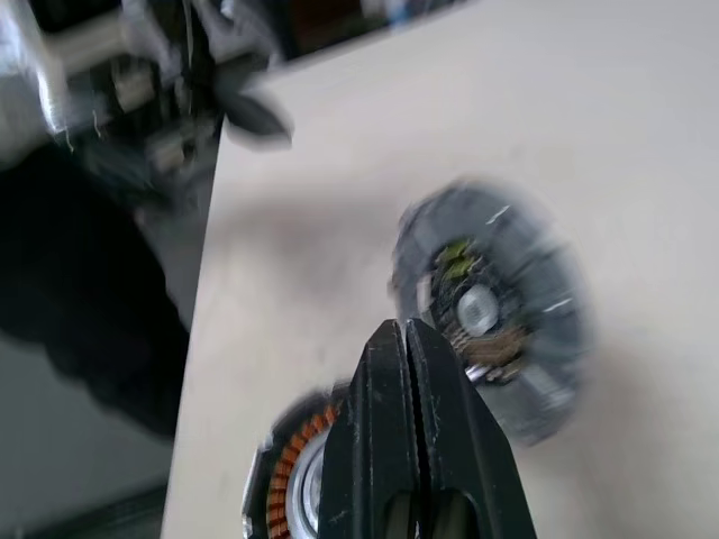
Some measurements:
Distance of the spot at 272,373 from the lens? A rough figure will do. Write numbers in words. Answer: Two hundred twenty-three millimetres.
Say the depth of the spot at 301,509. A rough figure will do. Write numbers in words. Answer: One hundred fifty-four millimetres.
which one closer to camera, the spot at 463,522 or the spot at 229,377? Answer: The spot at 463,522.
